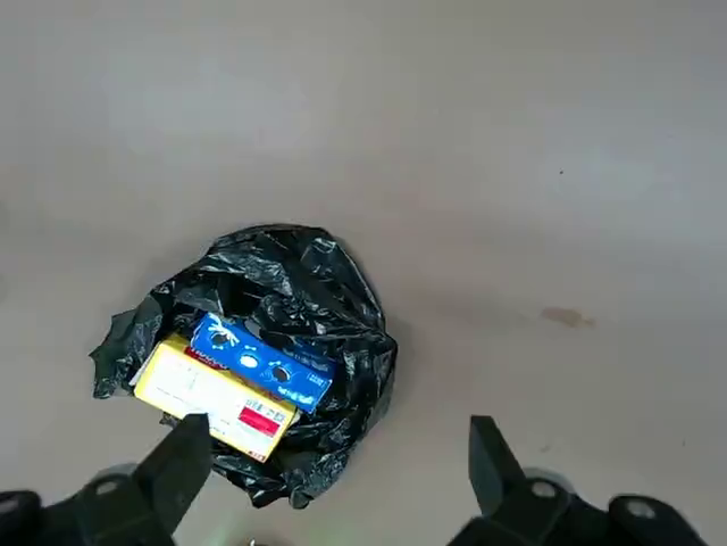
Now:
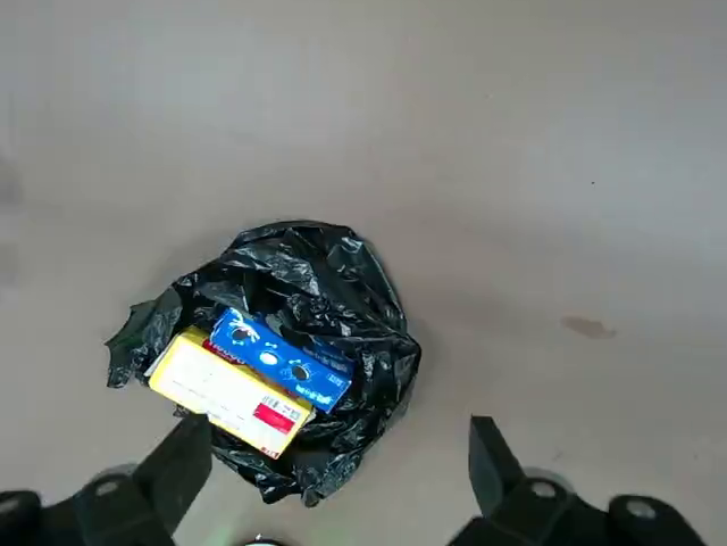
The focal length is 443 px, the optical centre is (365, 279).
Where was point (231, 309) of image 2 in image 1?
[209, 314]
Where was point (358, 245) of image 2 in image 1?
[332, 245]
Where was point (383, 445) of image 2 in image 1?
[369, 444]
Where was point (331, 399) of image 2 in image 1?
[312, 399]
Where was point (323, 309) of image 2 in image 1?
[297, 309]
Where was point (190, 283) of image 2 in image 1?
[168, 291]
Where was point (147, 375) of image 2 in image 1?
[132, 385]
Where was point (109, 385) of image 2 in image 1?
[95, 396]
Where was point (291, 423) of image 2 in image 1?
[276, 426]
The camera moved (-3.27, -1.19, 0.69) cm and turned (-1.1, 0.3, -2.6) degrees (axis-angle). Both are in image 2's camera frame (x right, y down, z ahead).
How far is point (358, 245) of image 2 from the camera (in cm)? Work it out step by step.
Match in image 1: (332, 245)
Lens distortion: small
Without the rotation = (332, 245) rotated by (1.1, -0.3, 2.6) degrees = (331, 235)
Parallax in x = 331 - 358 = -27 px
Pixels from centre = 331 - 365 = -34 px
Depth = (focal length * move right - pixels from centre * move ahead) / parallax = (443 * (-3.27) - (-34) * 0.69) / (-27) = (-1448.61 - (-23.46)) / (-27) = -1425.15 / (-27) = 52.8 cm
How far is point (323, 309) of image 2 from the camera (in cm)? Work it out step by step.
Match in image 1: (297, 309)
Lens distortion: small
Without the rotation = (297, 309) rotated by (1.1, -0.3, 2.6) degrees = (294, 297)
Parallax in x = 294 - 323 = -29 px
Pixels from centre = 294 - 365 = -71 px
Depth = (focal length * move right - pixels from centre * move ahead) / parallax = (443 * (-3.27) - (-71) * 0.69) / (-29) = (-1448.61 - (-48.99)) / (-29) = -1399.62 / (-29) = 48.3 cm
